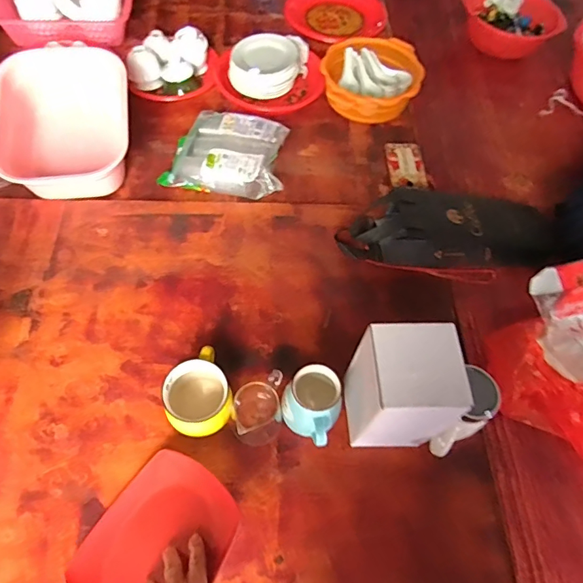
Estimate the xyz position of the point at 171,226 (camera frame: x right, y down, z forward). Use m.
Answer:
(-0.225, -0.121, 0.864)

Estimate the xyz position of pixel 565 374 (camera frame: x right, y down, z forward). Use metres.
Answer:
(0.426, 0.130, 0.721)

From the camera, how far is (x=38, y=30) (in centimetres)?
110.4

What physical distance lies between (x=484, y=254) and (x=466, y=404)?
1.324 ft

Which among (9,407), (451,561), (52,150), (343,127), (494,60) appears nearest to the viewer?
(451,561)

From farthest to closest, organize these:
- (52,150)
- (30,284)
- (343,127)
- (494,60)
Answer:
(494,60) > (343,127) > (52,150) > (30,284)

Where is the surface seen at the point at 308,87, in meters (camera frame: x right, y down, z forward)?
(0.038, -0.470, 1.081)

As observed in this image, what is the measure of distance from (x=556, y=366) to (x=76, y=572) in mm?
735

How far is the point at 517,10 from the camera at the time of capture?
1188 mm

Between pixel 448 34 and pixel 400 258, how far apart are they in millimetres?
718

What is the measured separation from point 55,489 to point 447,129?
0.993 metres

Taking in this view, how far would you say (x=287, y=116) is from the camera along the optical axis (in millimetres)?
1051

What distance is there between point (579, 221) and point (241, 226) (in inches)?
23.80

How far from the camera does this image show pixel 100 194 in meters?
0.887

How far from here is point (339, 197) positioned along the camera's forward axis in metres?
0.939

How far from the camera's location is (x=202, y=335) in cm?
75.0

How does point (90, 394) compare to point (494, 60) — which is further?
point (494, 60)

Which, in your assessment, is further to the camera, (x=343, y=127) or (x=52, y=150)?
(x=343, y=127)

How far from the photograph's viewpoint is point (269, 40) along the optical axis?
1041 millimetres

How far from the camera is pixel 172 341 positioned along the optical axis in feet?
2.436

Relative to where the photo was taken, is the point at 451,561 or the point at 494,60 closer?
the point at 451,561

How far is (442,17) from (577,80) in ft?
1.208

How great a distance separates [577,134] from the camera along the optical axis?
1025mm
